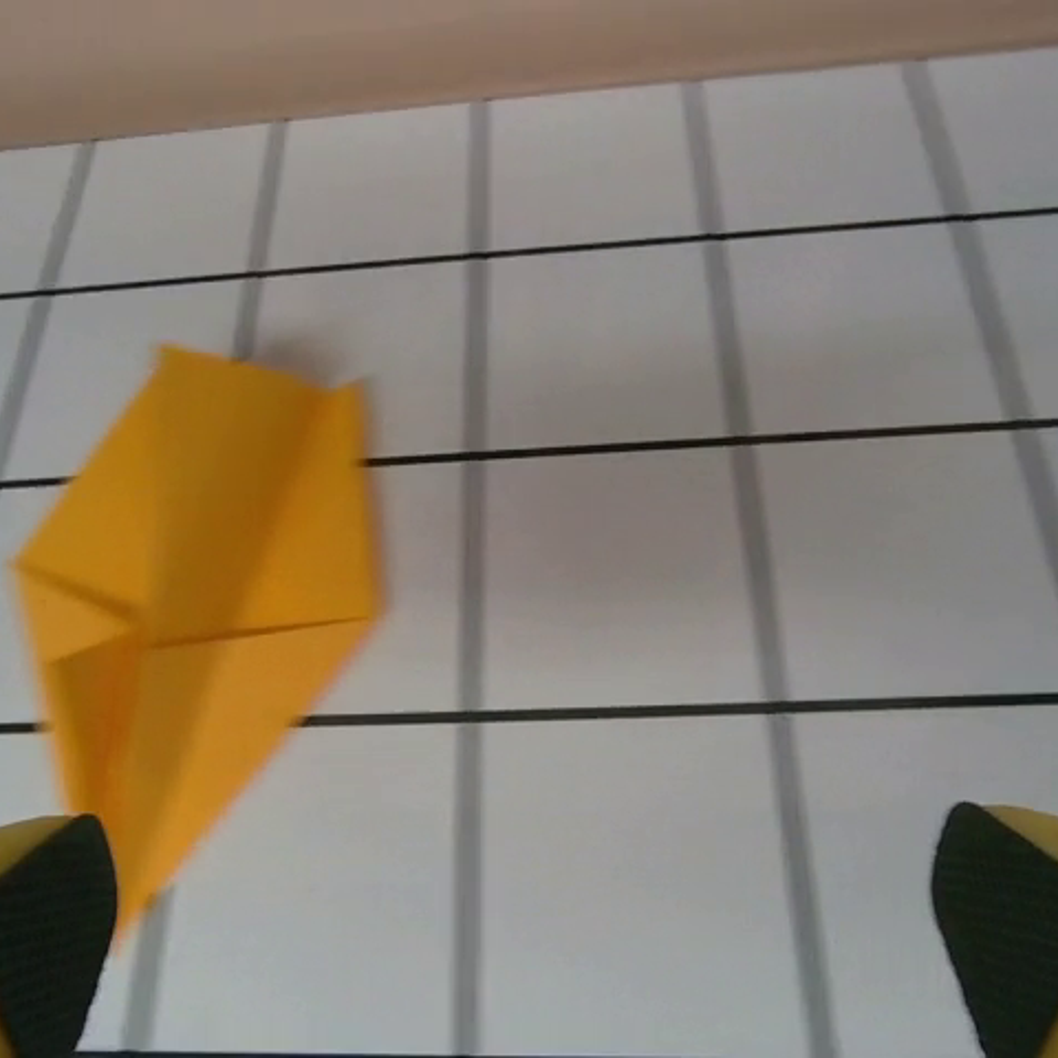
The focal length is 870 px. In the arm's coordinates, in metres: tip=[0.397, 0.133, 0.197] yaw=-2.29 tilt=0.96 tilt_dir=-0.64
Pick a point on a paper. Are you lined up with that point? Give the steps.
Paper: at (199, 574)
Going straight down, the gripper lands at: (592, 947)
Offset right in the picture ≈ -0.128 m
Offset up in the picture ≈ 0.118 m
Picture right, in the arm's axes = (cos(yaw), sin(yaw)) = (cos(-2.29), sin(-2.29)) = (-0.659, -0.752)
Picture up, in the arm's axes = (-sin(yaw), cos(yaw)) = (0.752, -0.659)
Move = offset right × picture right + offset up × picture up = -0.128 × (-0.659, -0.752) + 0.118 × (0.752, -0.659) = (0.173, 0.018) m
Goal = tip + move = (0.397, 0.133) + (0.173, 0.018) = (0.570, 0.151) m
Distance to move = √(0.173² + 0.018²) = 0.174 m
Lined up (within 0.02 m)? 0.174 ≥ 0.02, so no
